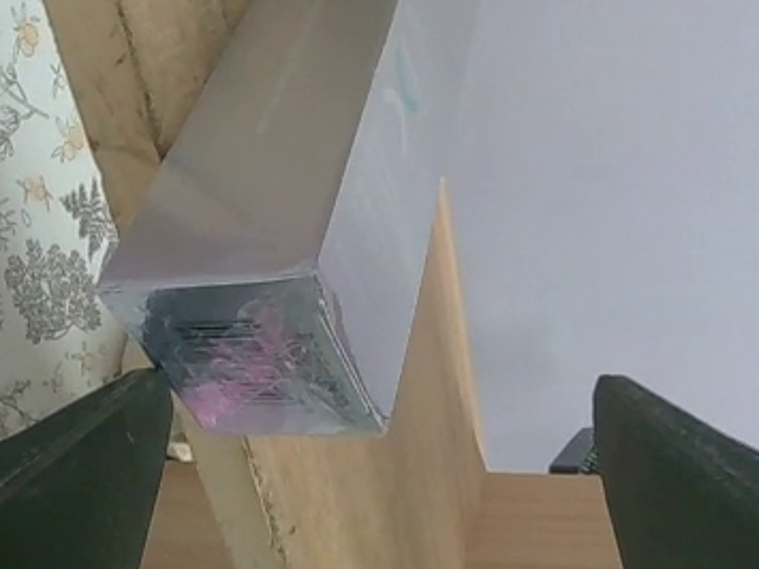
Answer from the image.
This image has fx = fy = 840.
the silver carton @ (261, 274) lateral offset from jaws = Left 16 mm
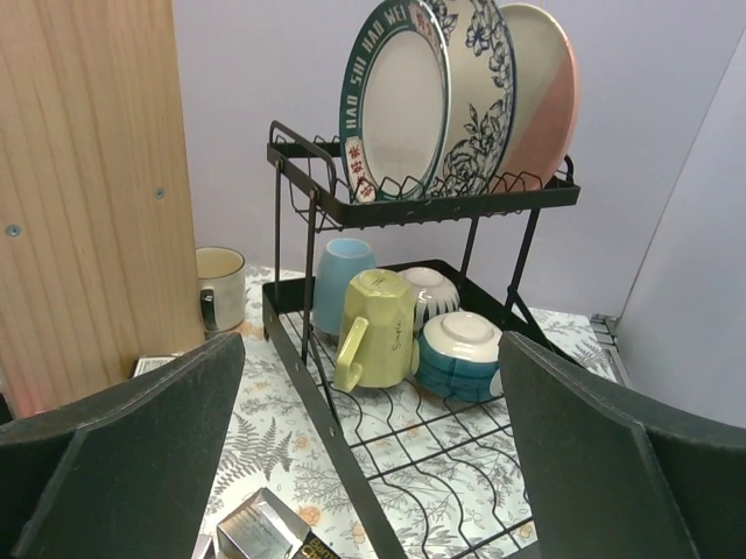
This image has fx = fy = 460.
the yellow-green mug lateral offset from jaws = Right 7 mm
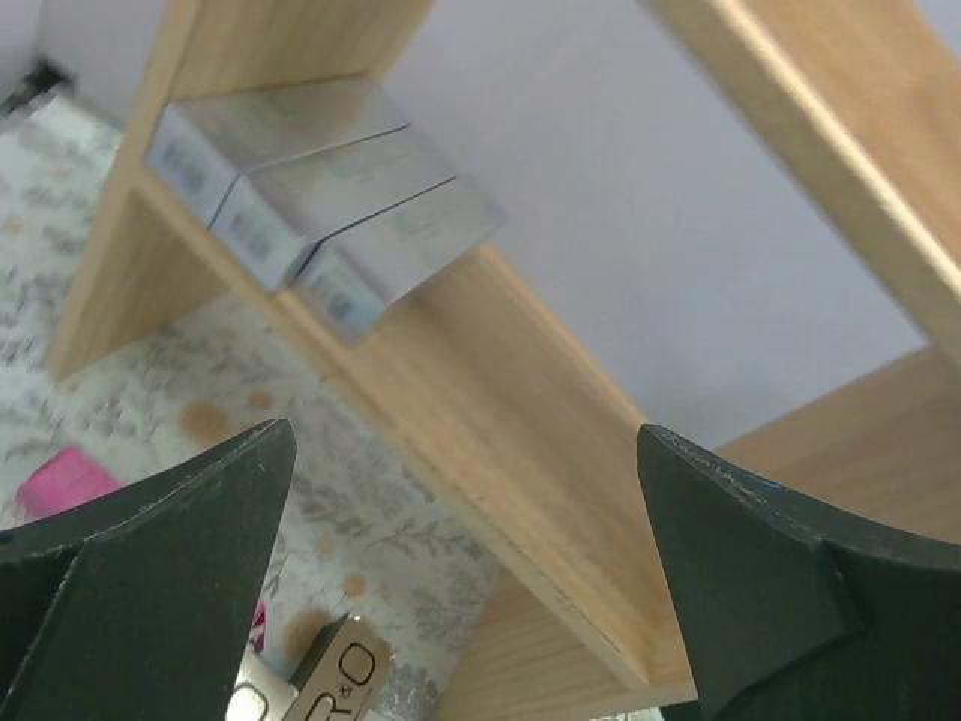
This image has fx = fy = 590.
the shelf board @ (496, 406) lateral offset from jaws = Right 17 mm
